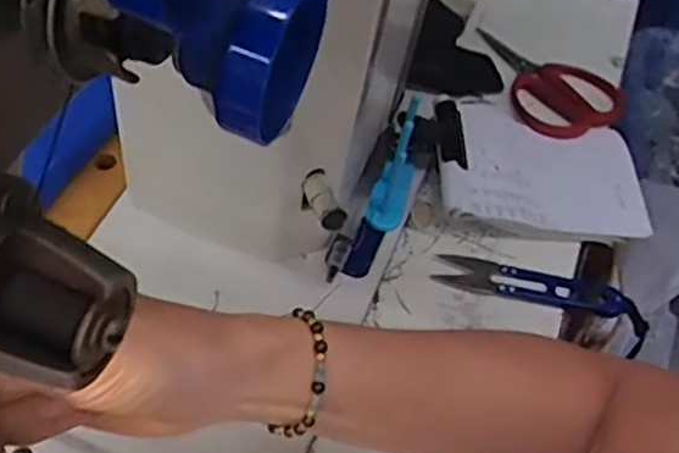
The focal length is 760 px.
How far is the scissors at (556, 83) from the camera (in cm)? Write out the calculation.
Edges: (479, 34), (623, 91)
Actual span parallel to the image plane: about 12.0 cm
Span in pixels = sqrt((623 - 479)^2 + (91 - 34)^2) = 155 px
Distance from the camera = focal length * actual span / span in pixels = 760 * 12.0 / 155 = 58.8 cm
